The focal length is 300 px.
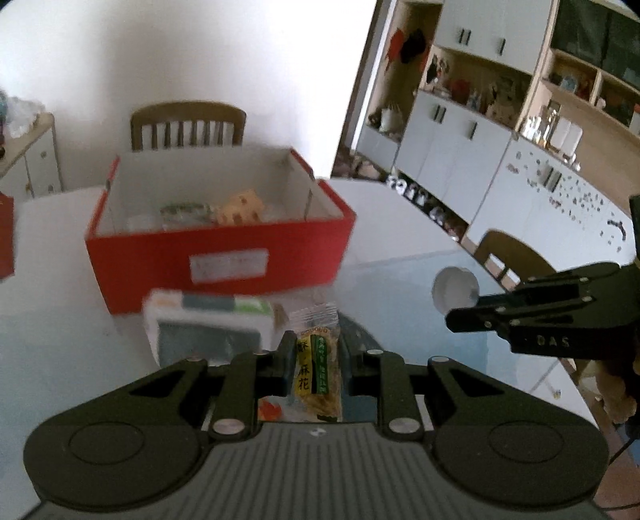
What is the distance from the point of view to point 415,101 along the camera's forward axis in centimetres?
223.0

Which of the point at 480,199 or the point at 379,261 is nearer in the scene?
the point at 379,261

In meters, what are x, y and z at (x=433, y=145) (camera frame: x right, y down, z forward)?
(0.969, -0.984, 2.186)

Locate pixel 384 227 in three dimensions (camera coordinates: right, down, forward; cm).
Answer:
(12.6, -7.0, 54.2)

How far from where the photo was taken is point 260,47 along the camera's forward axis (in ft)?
3.02

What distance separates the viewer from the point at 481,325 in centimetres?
18.4

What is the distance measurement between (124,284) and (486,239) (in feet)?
2.42

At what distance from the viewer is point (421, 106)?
2.19 m

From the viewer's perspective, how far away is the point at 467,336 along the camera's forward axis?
1.212 feet

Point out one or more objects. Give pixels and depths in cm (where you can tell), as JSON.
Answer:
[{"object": "tin", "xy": [454, 289], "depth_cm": 21.7}, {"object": "clear snack packet", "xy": [318, 370]}, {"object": "open red box", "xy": [220, 256], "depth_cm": 28.2}, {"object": "tan spotted toy", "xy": [240, 206], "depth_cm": 36.5}]

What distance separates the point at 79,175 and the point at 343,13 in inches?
50.27

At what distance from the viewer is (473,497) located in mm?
33

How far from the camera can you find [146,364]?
24.8 cm

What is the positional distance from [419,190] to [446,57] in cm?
129.2

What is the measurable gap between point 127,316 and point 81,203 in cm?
30.0

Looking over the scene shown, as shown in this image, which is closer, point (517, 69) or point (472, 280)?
point (472, 280)

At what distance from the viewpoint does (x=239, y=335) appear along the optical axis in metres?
0.24
